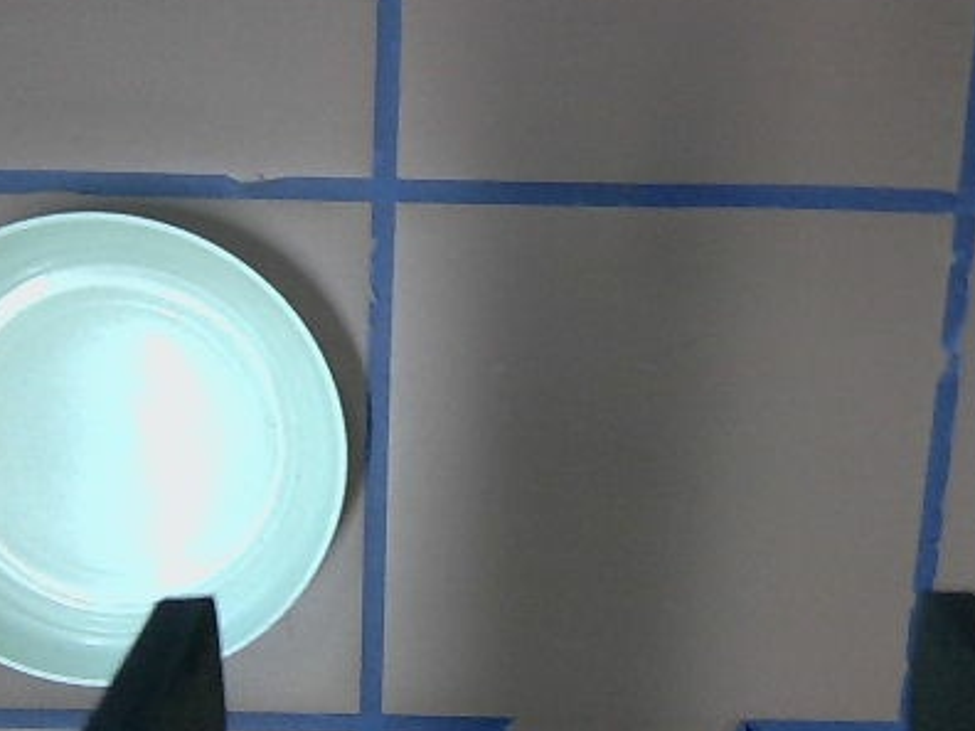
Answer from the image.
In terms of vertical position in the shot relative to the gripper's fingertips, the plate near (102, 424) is further up.
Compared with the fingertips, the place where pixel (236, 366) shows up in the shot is higher.
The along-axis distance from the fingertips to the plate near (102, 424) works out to 305 millimetres.
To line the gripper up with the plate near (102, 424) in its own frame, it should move 174 millimetres left and 55 millimetres down.
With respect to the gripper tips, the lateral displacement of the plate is 174 millimetres left.
